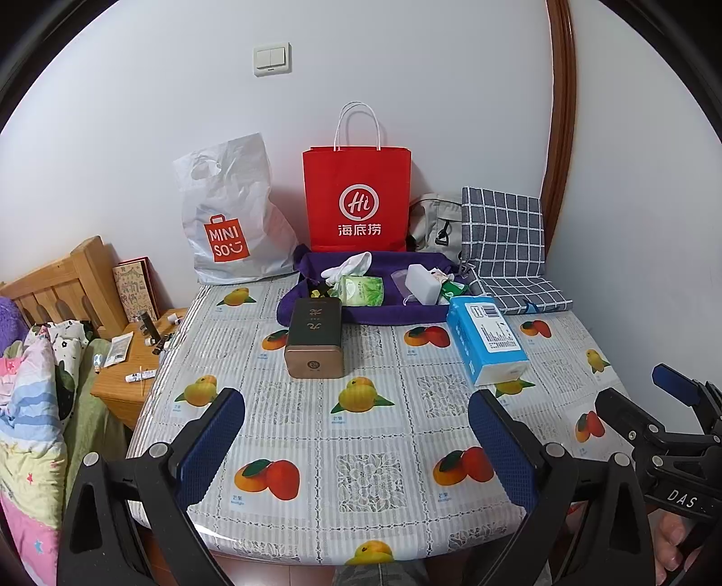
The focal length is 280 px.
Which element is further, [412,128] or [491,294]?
[412,128]

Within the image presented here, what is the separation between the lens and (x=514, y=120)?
1.778 ft

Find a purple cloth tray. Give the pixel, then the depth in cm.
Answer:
(388,311), 48.3 cm

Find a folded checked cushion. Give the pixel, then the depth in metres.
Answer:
(508,248), 0.594 metres

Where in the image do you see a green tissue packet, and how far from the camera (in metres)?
(362, 291), 0.483 metres

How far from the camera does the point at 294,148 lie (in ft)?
1.90

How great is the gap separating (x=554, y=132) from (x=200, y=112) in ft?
3.23

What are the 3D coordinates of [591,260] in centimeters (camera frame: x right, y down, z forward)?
(65.9, -14.9, 56.0)

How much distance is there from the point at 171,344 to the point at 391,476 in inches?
17.79

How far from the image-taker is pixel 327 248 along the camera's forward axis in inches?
25.02

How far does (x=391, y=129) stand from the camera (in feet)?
1.87

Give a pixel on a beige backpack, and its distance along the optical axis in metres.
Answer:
[436,223], 0.626 metres

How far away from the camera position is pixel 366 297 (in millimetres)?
484

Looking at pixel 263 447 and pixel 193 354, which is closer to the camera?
pixel 263 447

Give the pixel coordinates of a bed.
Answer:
(36, 406)

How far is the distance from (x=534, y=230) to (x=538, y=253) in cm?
6.3

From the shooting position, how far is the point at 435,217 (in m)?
0.62

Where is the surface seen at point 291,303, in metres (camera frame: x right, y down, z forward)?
(-0.115, -0.018, 0.486)

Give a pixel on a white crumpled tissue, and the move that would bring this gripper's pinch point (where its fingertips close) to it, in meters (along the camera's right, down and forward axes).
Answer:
(348, 266), offset (-0.016, -0.125, 0.397)

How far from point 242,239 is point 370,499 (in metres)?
0.49

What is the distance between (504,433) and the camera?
3.14 inches

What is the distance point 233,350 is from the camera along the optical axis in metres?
0.45

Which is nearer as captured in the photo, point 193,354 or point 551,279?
point 193,354
